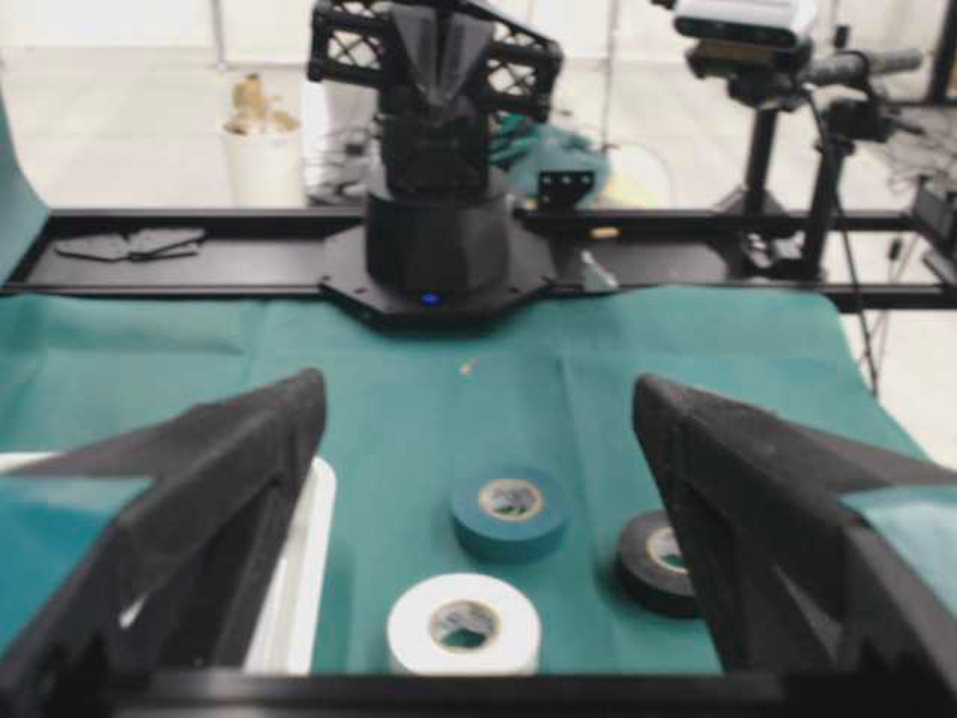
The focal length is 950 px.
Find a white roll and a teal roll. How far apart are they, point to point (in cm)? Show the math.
White roll: at (434, 651), depth ≈ 46.7 cm
Teal roll: at (486, 534), depth ≈ 54.3 cm
Offset in the image plane ≈ 5.1 cm
Depth offset = 54.3 - 46.7 = 7.6 cm
Distance = √(offset in the image plane² + depth offset²) = √(5.1² + 7.6²) = 9.2 cm
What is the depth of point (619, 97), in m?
4.024
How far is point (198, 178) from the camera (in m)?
3.129
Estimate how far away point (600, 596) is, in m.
0.528
